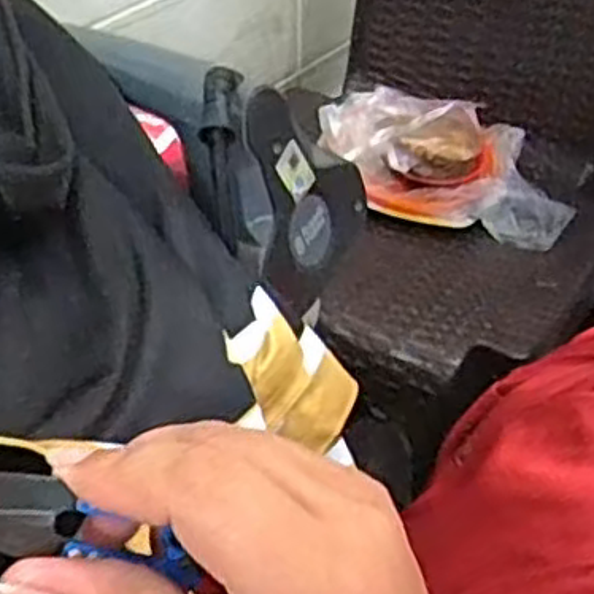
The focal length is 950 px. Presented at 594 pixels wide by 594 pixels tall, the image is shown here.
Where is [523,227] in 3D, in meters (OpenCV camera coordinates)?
(0.241, -0.074, 0.994)

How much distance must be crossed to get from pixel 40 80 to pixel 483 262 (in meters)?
0.624

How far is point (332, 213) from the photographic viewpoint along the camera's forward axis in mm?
512

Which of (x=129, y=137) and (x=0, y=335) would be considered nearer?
(x=0, y=335)

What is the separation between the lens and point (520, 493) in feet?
1.832

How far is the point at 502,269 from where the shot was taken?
0.961m

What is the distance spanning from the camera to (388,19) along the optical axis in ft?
3.640

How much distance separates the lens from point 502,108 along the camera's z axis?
110.1cm

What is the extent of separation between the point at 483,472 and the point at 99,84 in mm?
323

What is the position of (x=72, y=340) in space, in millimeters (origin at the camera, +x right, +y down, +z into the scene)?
(-80, 15, 349)

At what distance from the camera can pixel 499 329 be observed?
0.892 m

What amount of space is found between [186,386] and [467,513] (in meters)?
0.273

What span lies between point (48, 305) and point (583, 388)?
0.344 metres

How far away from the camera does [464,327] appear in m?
0.889

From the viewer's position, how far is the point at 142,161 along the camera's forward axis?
0.433 m

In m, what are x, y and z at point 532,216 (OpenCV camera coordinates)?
(0.252, -0.086, 0.997)

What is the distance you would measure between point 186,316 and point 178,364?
2.2 cm

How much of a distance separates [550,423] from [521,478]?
39 mm

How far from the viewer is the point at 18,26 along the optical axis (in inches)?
17.72
